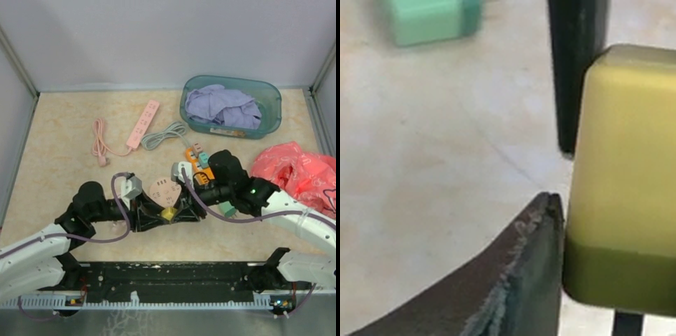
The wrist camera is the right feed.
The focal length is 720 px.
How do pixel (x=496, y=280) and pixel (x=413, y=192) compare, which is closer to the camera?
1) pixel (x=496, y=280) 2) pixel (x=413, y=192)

1)

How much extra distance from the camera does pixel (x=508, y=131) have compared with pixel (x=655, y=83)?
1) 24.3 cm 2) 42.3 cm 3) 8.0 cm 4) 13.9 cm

1)

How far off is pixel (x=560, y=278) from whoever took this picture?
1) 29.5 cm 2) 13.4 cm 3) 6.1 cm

2)

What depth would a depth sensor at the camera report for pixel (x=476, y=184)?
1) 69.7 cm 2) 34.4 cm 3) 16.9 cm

2)

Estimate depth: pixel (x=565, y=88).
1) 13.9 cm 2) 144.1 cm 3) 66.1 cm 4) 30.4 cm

1)

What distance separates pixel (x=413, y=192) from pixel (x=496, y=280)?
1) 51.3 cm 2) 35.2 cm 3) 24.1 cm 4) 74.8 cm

3)

